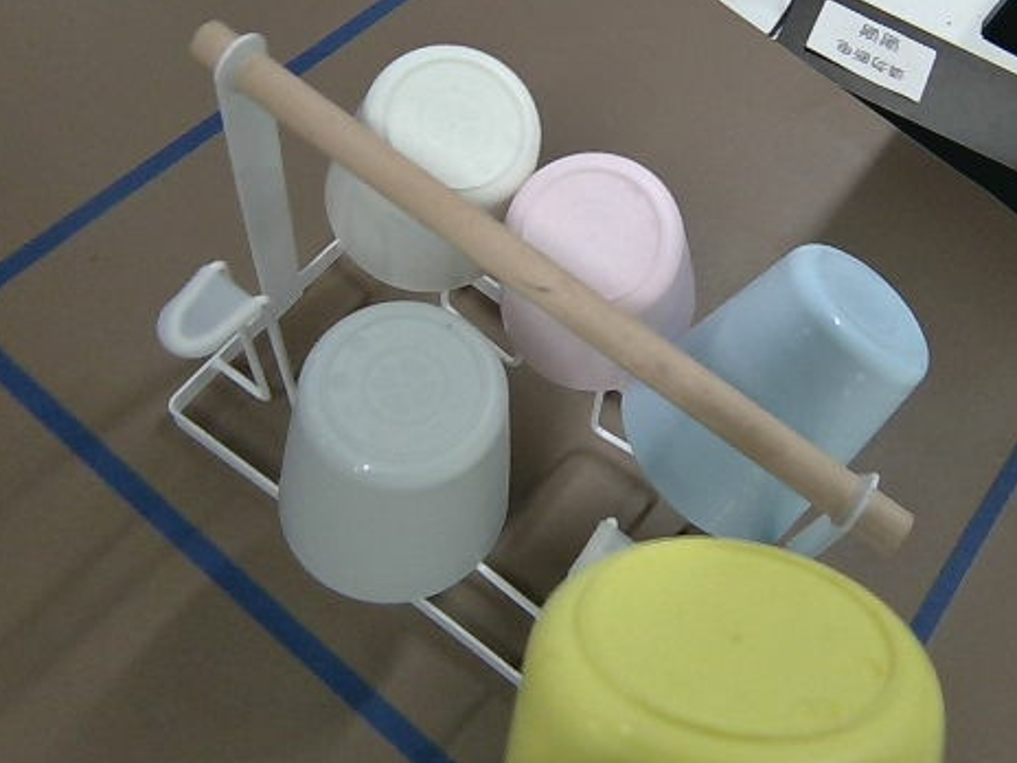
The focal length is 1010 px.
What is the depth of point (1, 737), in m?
0.35
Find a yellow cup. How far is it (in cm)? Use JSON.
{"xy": [711, 674], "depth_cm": 11.6}
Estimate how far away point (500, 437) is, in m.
0.28
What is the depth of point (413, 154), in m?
0.31
